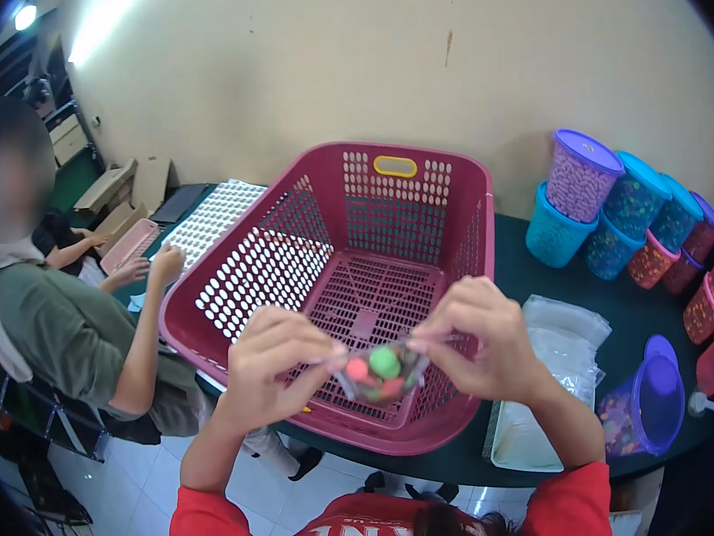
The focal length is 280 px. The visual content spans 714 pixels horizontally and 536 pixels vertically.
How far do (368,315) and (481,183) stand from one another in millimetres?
388

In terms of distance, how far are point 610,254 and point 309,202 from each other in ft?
2.93

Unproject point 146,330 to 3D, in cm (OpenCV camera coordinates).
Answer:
(-33.9, 10.4, 33.7)

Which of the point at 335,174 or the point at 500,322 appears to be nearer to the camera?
the point at 500,322

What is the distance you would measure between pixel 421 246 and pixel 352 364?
0.53 m

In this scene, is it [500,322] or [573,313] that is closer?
[500,322]

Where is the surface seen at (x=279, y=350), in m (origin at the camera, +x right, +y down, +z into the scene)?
(-0.049, 0.052, 0.162)

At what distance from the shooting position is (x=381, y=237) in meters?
0.74

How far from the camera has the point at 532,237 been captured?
67.6 centimetres

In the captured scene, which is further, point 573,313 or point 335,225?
point 335,225

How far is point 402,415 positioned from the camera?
1.560 ft

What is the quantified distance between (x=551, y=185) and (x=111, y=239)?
1.76 metres

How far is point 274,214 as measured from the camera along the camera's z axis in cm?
53.6

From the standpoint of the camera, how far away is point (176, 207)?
1053mm

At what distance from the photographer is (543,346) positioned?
1.426ft

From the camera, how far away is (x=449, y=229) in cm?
62.8

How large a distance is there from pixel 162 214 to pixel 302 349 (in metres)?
1.30

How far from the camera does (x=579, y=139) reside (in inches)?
18.12

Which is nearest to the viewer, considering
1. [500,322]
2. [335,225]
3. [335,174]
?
[500,322]

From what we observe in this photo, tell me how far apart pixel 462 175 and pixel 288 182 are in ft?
1.23

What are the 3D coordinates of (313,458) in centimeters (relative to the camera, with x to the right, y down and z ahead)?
(-18.9, 85.0, 99.9)

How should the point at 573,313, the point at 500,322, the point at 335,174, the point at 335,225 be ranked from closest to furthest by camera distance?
1. the point at 500,322
2. the point at 573,313
3. the point at 335,174
4. the point at 335,225

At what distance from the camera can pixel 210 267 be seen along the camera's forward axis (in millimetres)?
410
